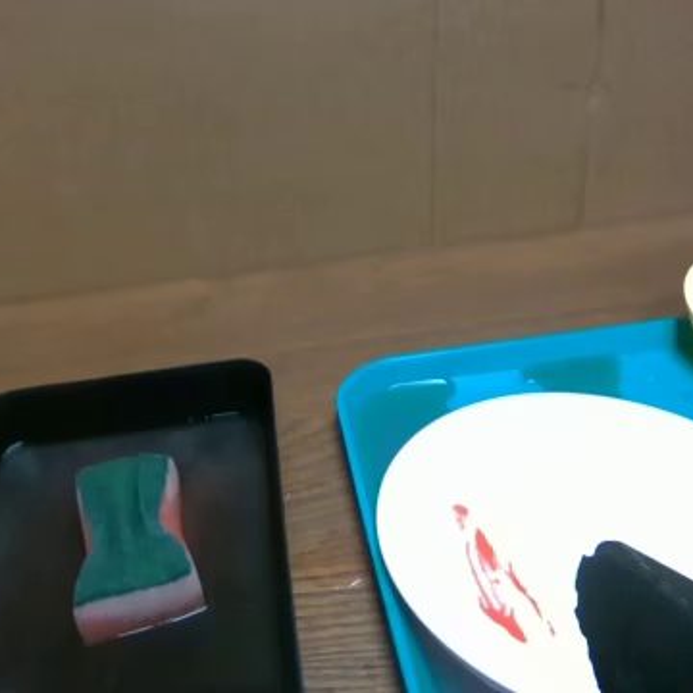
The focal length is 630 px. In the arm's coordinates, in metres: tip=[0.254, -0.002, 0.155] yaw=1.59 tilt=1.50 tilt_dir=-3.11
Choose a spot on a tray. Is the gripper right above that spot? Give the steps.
Tray: at (643, 362)
Spot straight below the gripper: below the image
Offset right in the image ≈ 0.219 m
Offset up in the image ≈ 0.281 m
Image right, in the arm's axes = (cos(yaw), sin(yaw)) = (cos(1.59), sin(1.59)) = (-0.019, 1.000)
Image up, in the arm's axes = (-sin(yaw), cos(yaw)) = (-1.000, -0.019)
Move = offset right × image right + offset up × image up = 0.219 × (-0.019, 1.000) + 0.281 × (-1.000, -0.019) = (-0.285, 0.214) m
Goal = tip + move = (0.254, -0.002) + (-0.285, 0.214) = (-0.031, 0.212) m
Length of the move = √((-0.285)² + 0.214²) = 0.356 m
Lined up (within 0.02 m)? 0.356 ≥ 0.02, so no
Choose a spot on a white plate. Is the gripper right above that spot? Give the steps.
White plate: at (574, 470)
Spot straight below the gripper: below the image
Offset right in the image ≈ 0.137 m
Offset up in the image ≈ 0.184 m
Image right, in the arm's axes = (cos(yaw), sin(yaw)) = (cos(1.59), sin(1.59)) = (-0.019, 1.000)
Image up, in the arm's axes = (-sin(yaw), cos(yaw)) = (-1.000, -0.019)
Move = offset right × image right + offset up × image up = 0.137 × (-0.019, 1.000) + 0.184 × (-1.000, -0.019) = (-0.187, 0.134) m
Goal = tip + move = (0.254, -0.002) + (-0.187, 0.134) = (0.067, 0.132) m
Length of the move = √((-0.187)² + 0.134²) = 0.230 m
Lined up (within 0.02 m)? 0.230 ≥ 0.02, so no
